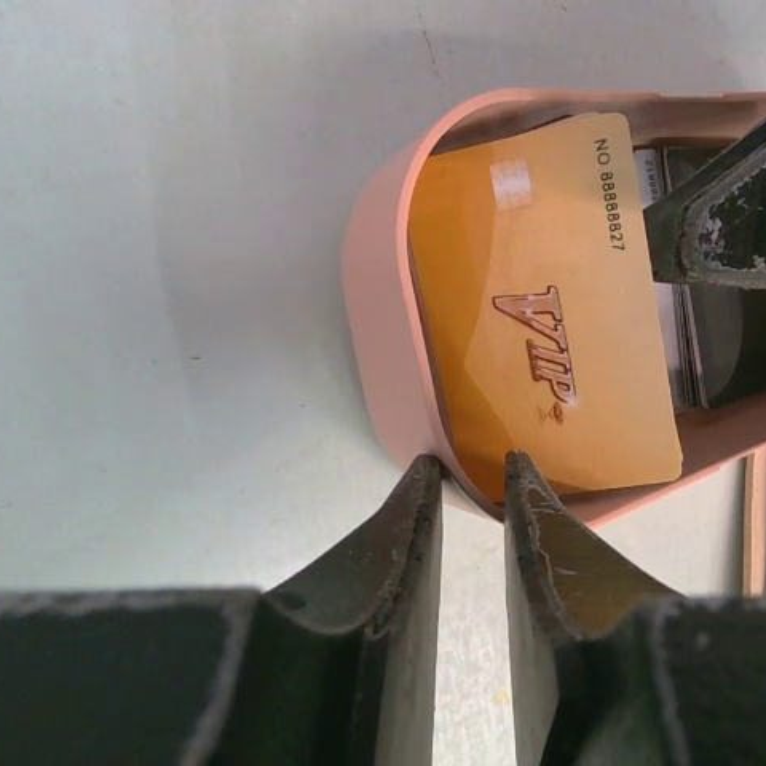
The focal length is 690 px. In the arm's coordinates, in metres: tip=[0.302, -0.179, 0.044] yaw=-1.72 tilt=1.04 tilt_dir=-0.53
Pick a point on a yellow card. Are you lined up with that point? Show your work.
Yellow card: pixel (530, 262)
Where the gripper would land if lowered vertically: (473, 467)
Gap right in the picture ~ 0.018 m
Gap up in the picture ~ 0.048 m
Picture right, in the arm's axes = (cos(yaw), sin(yaw)) = (cos(-1.72), sin(-1.72)) = (-0.149, -0.989)
Picture up, in the arm's axes = (-sin(yaw), cos(yaw)) = (0.989, -0.149)
Move = gap right * picture right + gap up * picture up = 0.018 * (-0.149, -0.989) + 0.048 * (0.989, -0.149) = (0.045, -0.025) m
Target = tip + move = (0.302, -0.179) + (0.045, -0.025) = (0.347, -0.204) m
Length of the move = sqrt(0.045**2 + (-0.025)**2) = 0.051 m
Lined up (within 0.02 m)? 0.051 >= 0.02, so no
